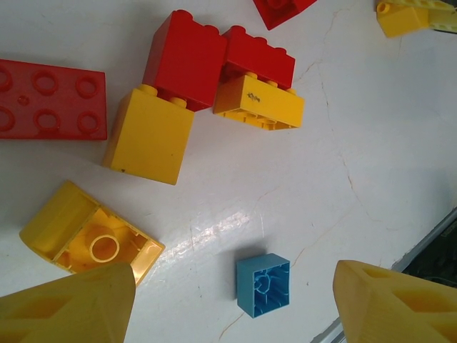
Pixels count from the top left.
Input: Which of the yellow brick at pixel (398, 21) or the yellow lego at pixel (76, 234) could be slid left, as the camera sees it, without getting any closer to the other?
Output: The yellow lego.
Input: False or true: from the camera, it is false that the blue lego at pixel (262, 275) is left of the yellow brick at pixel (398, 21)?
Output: False.
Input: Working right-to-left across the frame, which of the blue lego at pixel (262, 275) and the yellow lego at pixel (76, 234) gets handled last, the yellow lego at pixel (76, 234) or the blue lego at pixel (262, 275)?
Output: The yellow lego.
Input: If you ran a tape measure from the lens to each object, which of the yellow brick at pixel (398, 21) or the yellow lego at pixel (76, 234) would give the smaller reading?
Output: The yellow lego.
